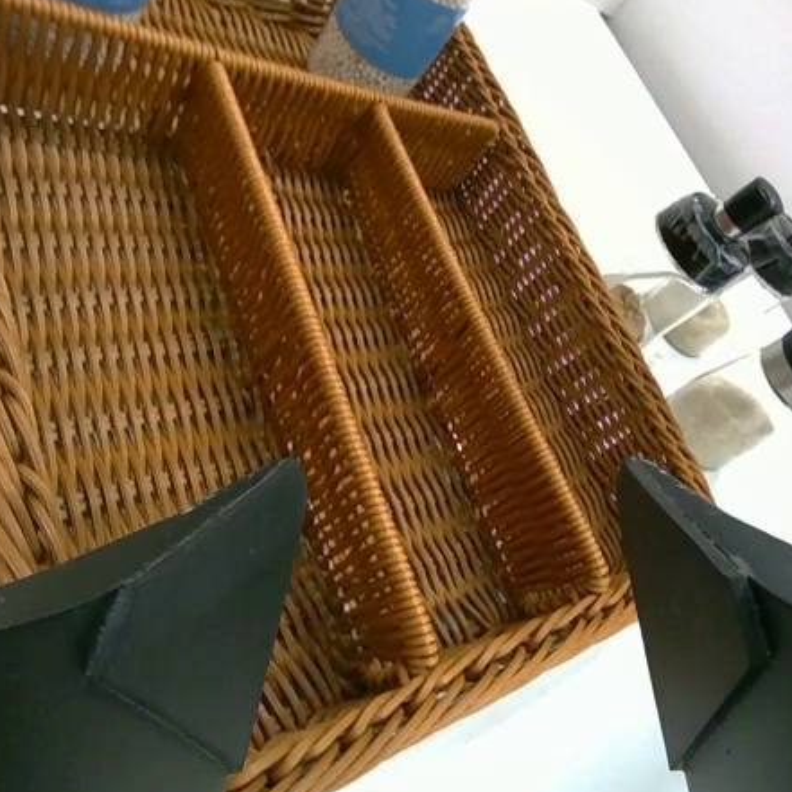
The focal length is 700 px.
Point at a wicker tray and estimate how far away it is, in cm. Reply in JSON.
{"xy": [212, 261], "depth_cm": 29.8}
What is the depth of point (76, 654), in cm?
6.7
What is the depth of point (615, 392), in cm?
37.1
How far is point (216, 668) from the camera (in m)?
0.101
